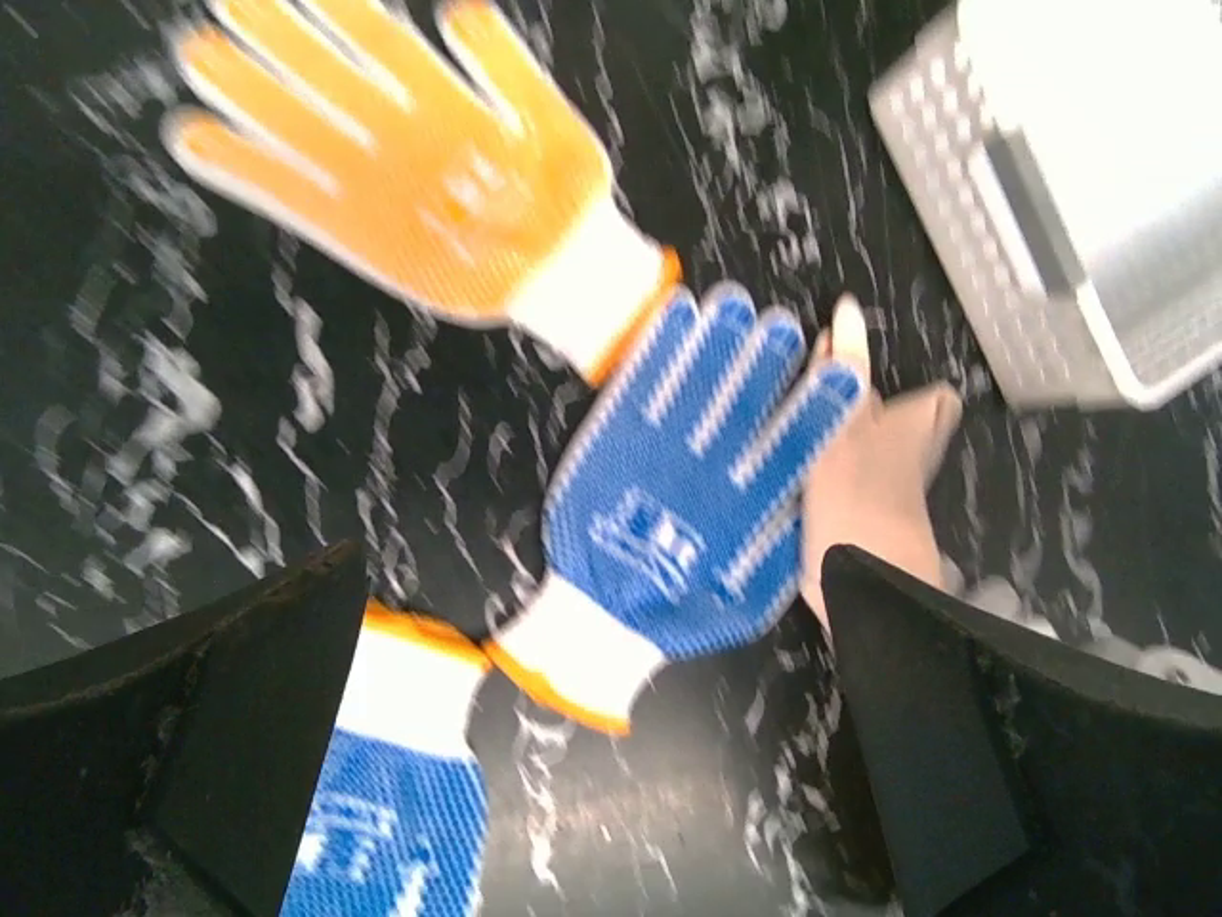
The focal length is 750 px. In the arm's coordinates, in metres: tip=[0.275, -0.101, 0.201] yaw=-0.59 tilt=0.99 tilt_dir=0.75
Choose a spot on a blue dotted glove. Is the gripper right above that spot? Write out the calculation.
Blue dotted glove: at (688, 480)
Spot straight below the gripper: (453, 538)
Error right in the image: about 0.110 m
Error up in the image: about 0.028 m
Image right, in the arm's axes = (cos(yaw), sin(yaw)) = (cos(-0.59), sin(-0.59)) = (0.831, -0.556)
Image up, in the arm's axes = (-sin(yaw), cos(yaw)) = (0.556, 0.831)
Move = error right * image right + error up * image up = 0.110 * (0.831, -0.556) + 0.028 * (0.556, 0.831) = (0.107, -0.038) m
Goal = tip + move = (0.275, -0.101) + (0.107, -0.038) = (0.382, -0.139) m
Distance to move = sqrt(0.107^2 + (-0.038)^2) = 0.114 m
Lined up (within 0.02 m)? 0.114 >= 0.02, so no
